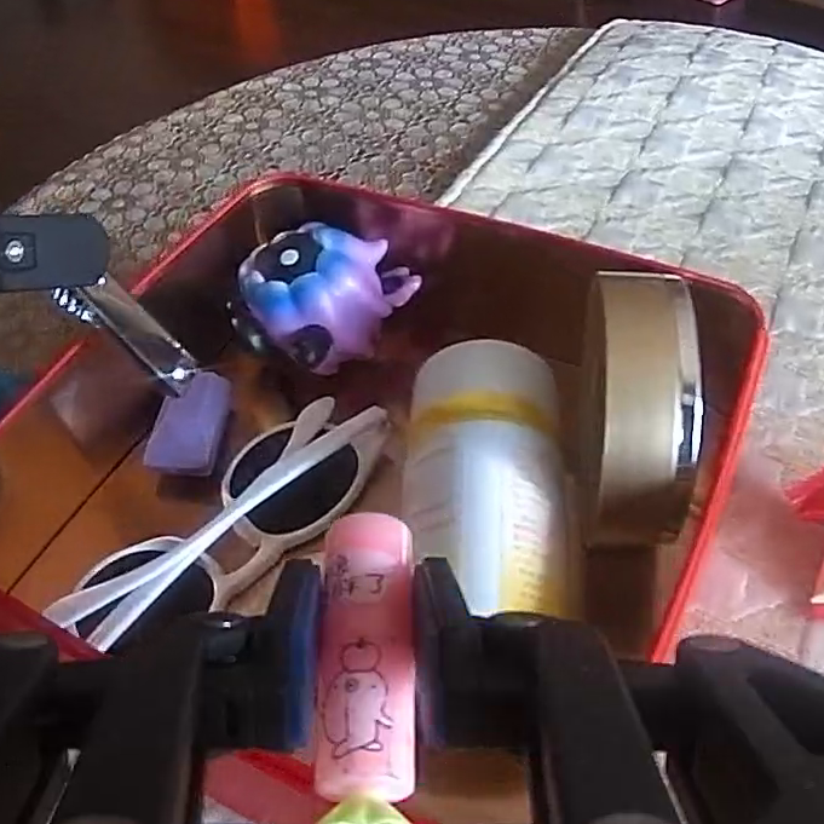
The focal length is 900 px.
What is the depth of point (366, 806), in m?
0.12
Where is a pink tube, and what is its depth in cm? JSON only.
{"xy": [369, 664], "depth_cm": 12.4}
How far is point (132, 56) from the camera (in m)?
1.78
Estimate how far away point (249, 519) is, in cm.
26.4
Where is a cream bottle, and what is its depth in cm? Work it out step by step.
Pixel: (487, 477)
Edges: (402, 489), (563, 474)
Apparent span = sqrt((563 - 402)**2 + (489 - 474)**2) = 162 px
Actual span ~ 4.2 cm
Depth = focal length * actual span / apparent span = 900 * 4.2 / 162 = 23.3 cm
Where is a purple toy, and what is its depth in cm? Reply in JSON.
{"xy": [315, 295], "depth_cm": 28.3}
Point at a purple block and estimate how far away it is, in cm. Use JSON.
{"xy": [188, 428], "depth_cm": 28.6}
